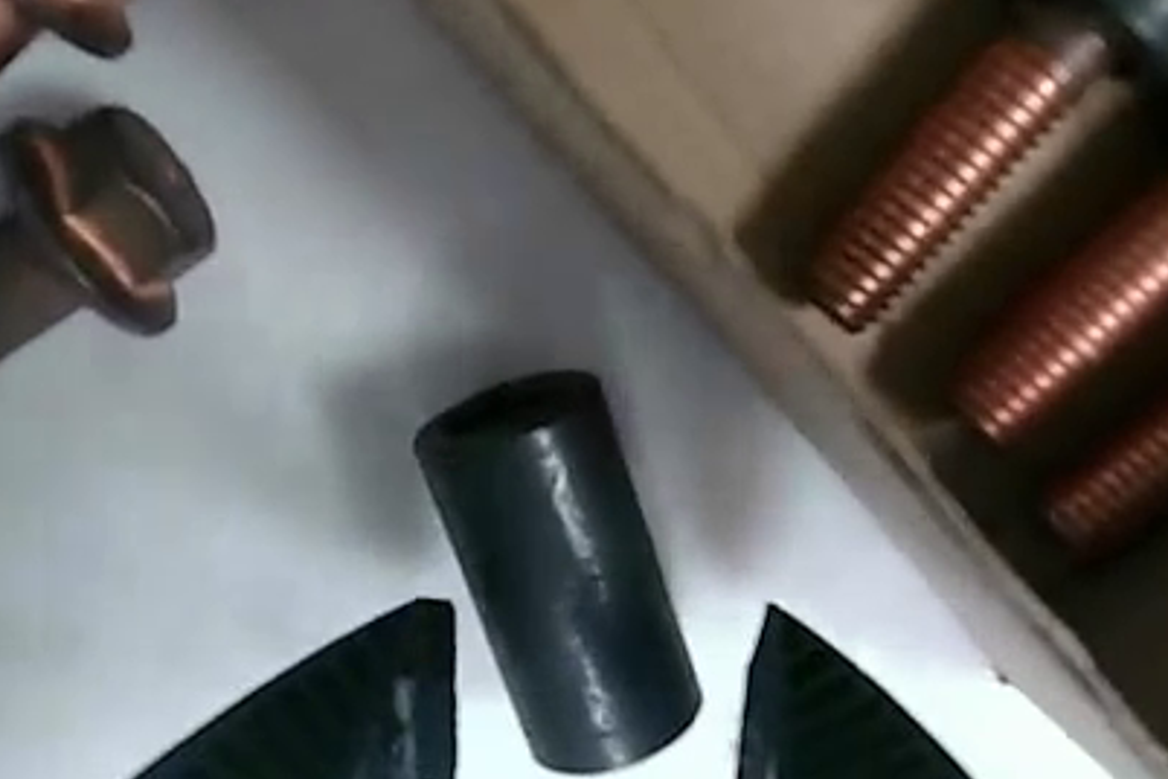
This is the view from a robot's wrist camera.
The distance from the camera to the loose black sleeve located at (556, 550) is 11.9cm.
In reality, the loose black sleeve located at (556, 550) is 1.8cm wide.
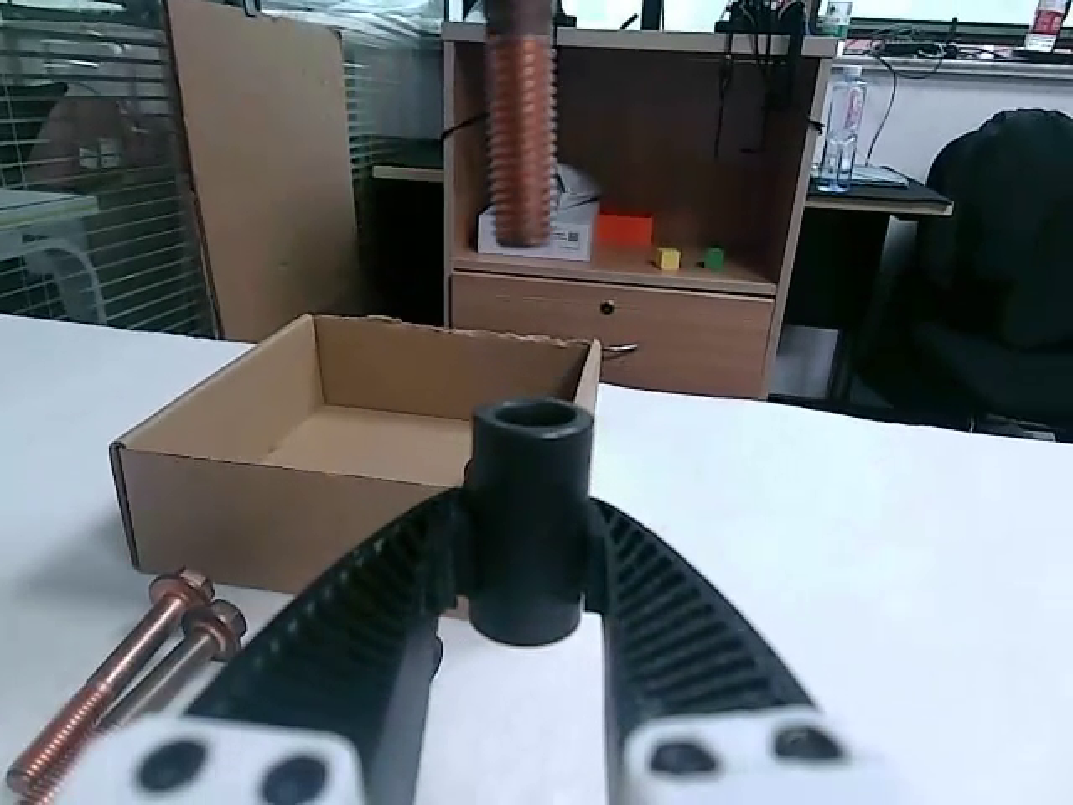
The distance from the camera to the white worktop located at (870, 502) is 35.9cm.
In reality, the short black cylindrical sleeve located at (528, 495) is 2.0cm wide.
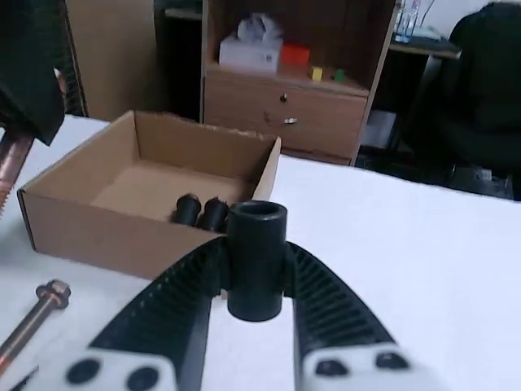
The distance from the camera to the box located at (122, 231) is 24.2cm.
In reality, the upright black sleeve located at (256, 245) is 1.9cm wide.
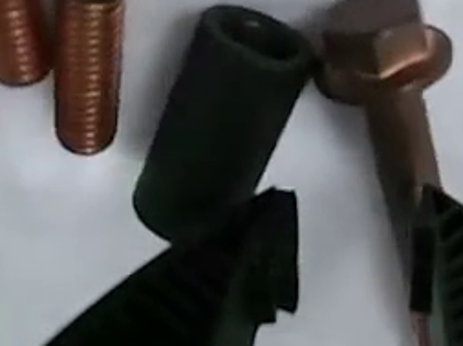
The distance from the camera to the black sleeve located at (222, 118) is 12.5cm.
In reality, the black sleeve located at (222, 118) is 1.9cm wide.
